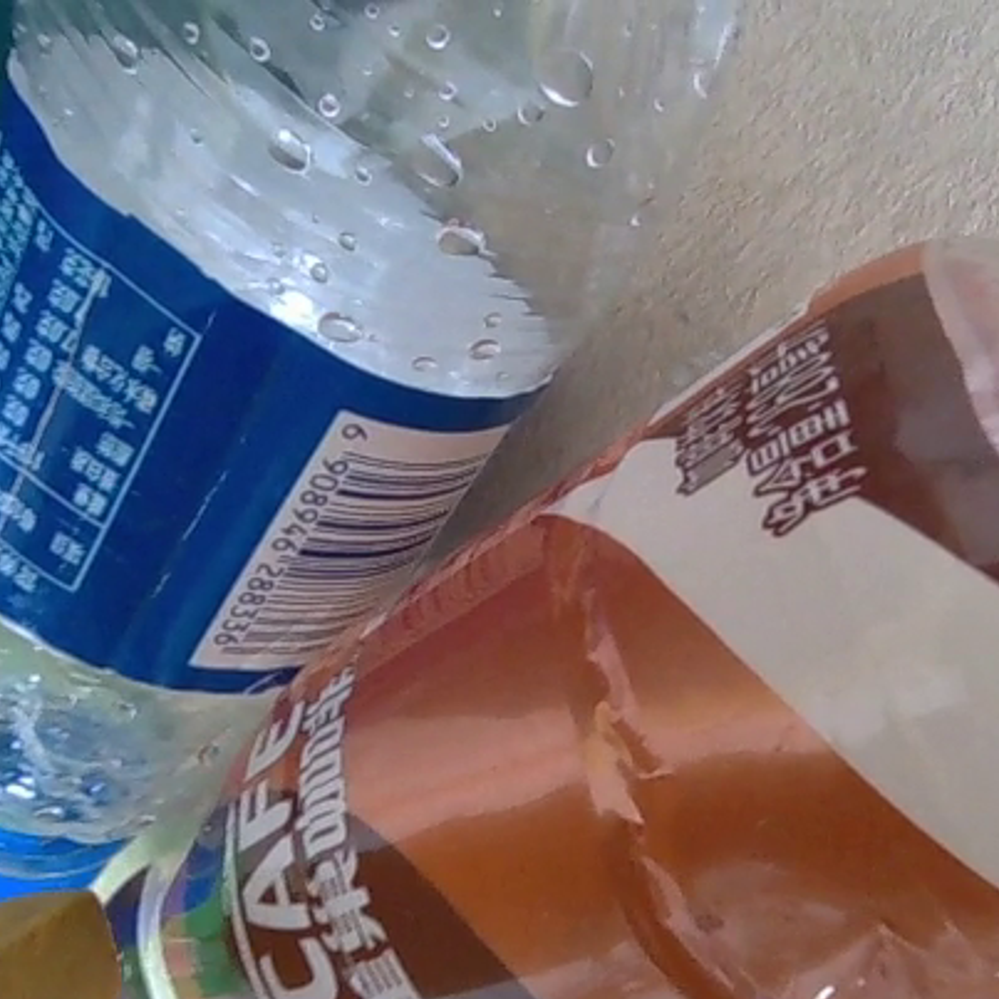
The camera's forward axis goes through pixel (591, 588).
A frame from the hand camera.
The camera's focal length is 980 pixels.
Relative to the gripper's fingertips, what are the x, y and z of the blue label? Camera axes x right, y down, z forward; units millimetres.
(-39, -44, -10)

